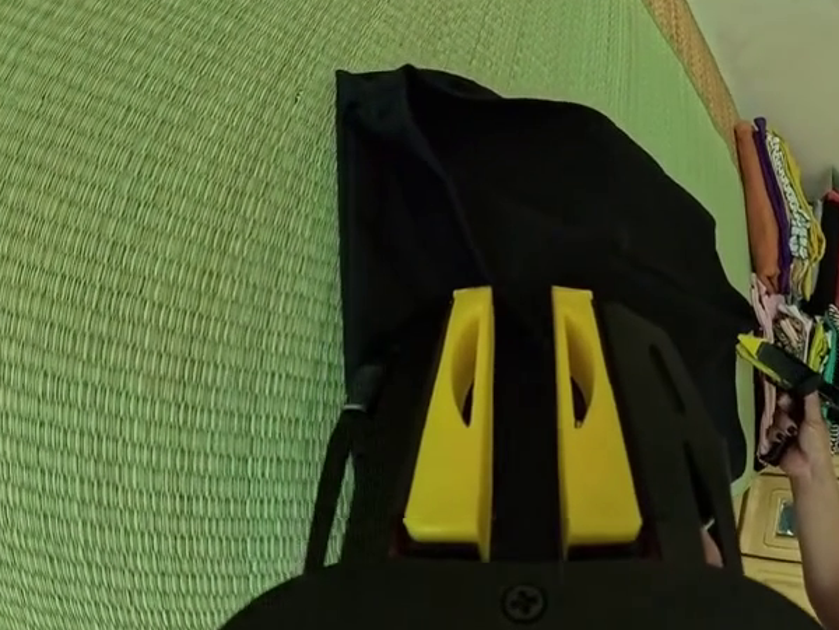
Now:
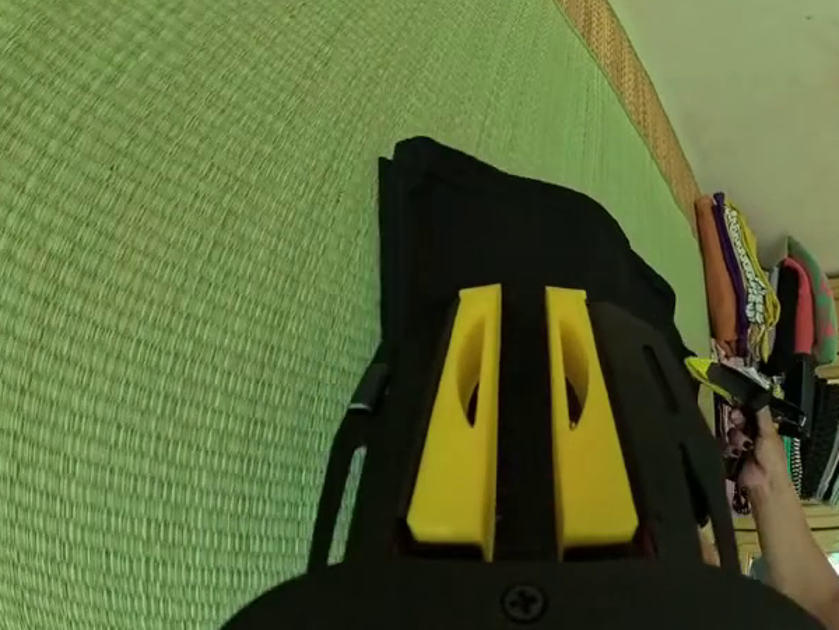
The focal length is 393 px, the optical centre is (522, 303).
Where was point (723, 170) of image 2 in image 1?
[764, 92]
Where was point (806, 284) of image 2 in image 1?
out of view
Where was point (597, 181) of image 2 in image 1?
[624, 95]
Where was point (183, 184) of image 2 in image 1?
[117, 98]
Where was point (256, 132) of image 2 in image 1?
[199, 35]
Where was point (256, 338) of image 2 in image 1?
[195, 259]
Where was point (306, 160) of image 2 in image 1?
[259, 57]
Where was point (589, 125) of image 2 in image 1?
[613, 31]
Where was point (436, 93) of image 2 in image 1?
out of view
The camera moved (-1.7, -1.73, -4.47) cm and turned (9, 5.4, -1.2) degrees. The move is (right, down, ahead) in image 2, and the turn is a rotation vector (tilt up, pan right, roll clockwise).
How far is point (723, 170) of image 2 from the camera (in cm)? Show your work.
In image 1: (764, 92)
Lens distortion: too large to triangulate
Estimated depth ≈ 121.8 cm
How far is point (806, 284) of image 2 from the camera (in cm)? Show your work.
In image 1: out of view, so can't triangulate
Estimated depth ≈ 137.0 cm
